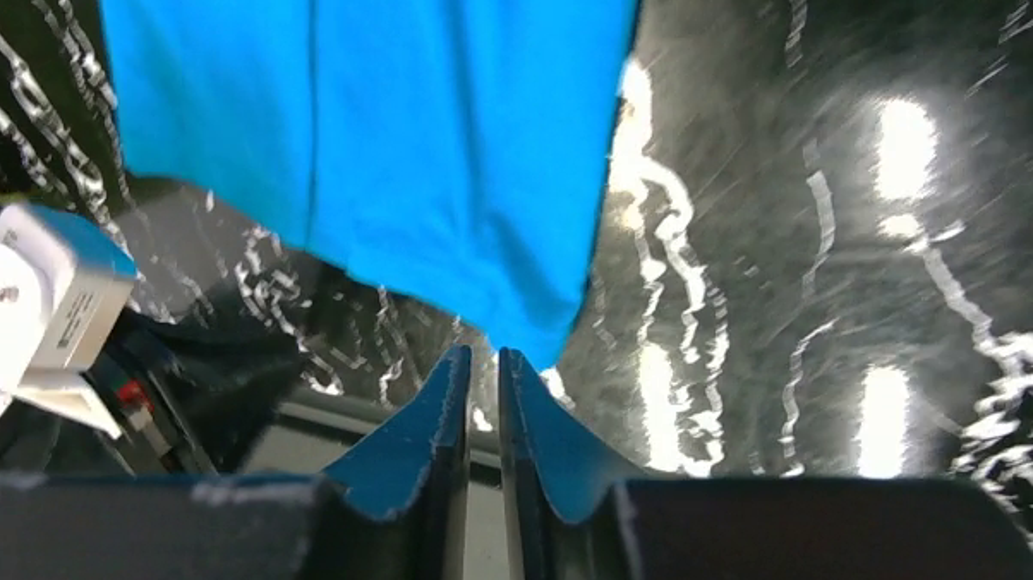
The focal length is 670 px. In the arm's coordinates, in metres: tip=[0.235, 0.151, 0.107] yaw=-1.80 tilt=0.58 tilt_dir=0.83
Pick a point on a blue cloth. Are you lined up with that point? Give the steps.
Blue cloth: at (364, 45)
Going straight down, the gripper lands at: (633, 185)
Error right in the picture ~ -0.101 m
Error up in the picture ~ 0.034 m
Picture right, in the arm's axes = (cos(yaw), sin(yaw)) = (cos(-1.80), sin(-1.80)) = (-0.227, -0.974)
Picture up, in the arm's axes = (-sin(yaw), cos(yaw)) = (0.974, -0.227)
Move = error right * picture right + error up * picture up = -0.101 * (-0.227, -0.974) + 0.034 * (0.974, -0.227) = (0.056, 0.091) m
Goal = tip + move = (0.235, 0.151) + (0.056, 0.091) = (0.291, 0.242) m
Length of the move = sqrt(0.056**2 + 0.091**2) = 0.107 m
Lined up (within 0.02 m)? 0.107 >= 0.02, so no
